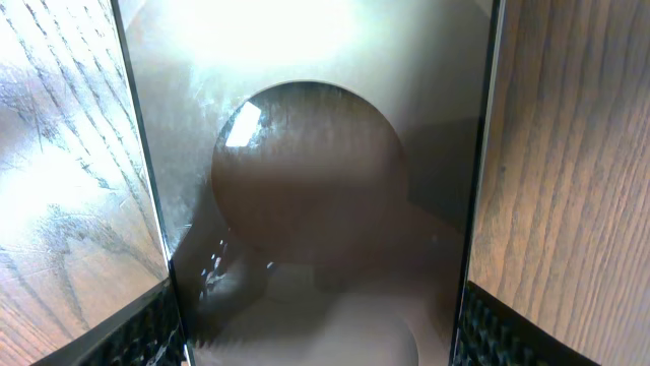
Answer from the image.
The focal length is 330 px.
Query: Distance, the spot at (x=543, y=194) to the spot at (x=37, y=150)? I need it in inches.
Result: I'd say 10.6 in.
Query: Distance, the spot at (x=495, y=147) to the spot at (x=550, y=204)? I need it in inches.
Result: I'd say 2.4 in.
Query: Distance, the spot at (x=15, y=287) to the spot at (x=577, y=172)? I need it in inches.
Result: I'd say 13.1 in.
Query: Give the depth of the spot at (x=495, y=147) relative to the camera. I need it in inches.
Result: I'd estimate 7.0 in.
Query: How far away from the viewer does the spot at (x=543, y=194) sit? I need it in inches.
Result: Around 7.7 in.
